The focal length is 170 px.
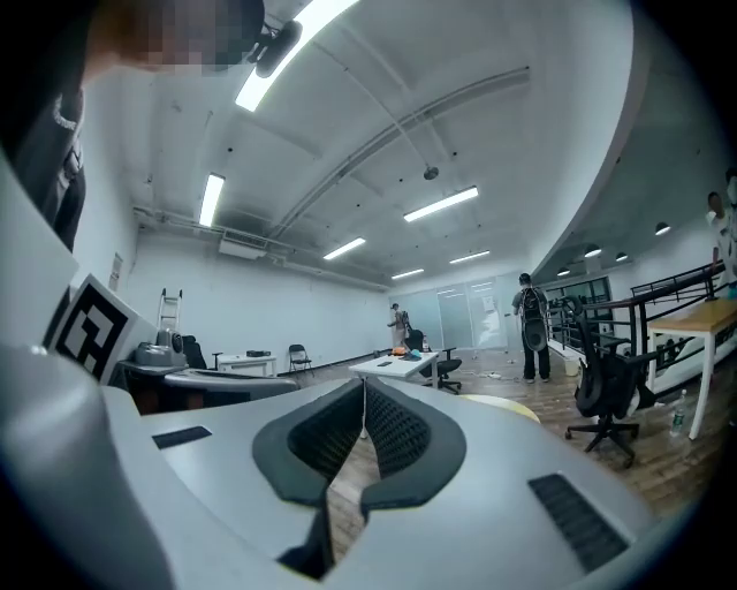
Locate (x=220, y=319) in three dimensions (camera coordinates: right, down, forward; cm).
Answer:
(-315.2, 60.9, 309.4)

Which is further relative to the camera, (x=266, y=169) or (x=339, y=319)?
(x=339, y=319)

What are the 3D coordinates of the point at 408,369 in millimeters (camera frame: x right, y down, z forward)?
(350, 650, 1363)

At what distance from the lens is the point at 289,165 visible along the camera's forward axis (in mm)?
2120

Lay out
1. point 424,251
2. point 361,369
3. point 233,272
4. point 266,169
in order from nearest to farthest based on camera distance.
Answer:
point 361,369 → point 266,169 → point 233,272 → point 424,251

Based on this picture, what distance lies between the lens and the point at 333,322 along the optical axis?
5421 millimetres

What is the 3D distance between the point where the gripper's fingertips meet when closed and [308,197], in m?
3.20

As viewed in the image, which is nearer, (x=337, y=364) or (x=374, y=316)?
(x=337, y=364)

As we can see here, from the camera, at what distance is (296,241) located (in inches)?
178.78

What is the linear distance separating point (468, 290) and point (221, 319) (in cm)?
719.1

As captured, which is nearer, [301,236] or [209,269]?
[209,269]

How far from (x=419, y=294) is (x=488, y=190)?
14.630 feet

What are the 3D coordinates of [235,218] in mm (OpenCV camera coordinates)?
(-2735, -1534, 2977)

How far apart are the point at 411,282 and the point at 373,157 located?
211.05 inches

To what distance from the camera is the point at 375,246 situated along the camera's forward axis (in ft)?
18.34

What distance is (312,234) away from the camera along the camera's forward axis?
4.48 metres

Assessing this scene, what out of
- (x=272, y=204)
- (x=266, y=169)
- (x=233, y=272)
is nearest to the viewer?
(x=266, y=169)

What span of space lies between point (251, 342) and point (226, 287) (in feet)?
4.56

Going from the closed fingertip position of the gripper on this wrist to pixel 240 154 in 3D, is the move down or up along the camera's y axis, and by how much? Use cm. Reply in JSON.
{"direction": "up", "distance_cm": 195.0}

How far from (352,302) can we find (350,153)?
15.607ft

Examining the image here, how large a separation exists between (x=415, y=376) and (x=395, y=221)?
3713mm

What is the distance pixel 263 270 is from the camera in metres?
4.07

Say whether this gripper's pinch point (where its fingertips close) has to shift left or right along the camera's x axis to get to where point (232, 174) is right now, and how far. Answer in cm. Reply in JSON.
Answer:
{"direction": "left", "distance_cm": 206.5}

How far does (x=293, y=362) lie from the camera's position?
3895mm

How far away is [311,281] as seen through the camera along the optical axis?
16.768ft

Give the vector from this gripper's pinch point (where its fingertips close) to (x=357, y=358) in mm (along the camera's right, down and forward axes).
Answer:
(-298, 2291, 5714)

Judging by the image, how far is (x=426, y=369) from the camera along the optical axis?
2489 millimetres
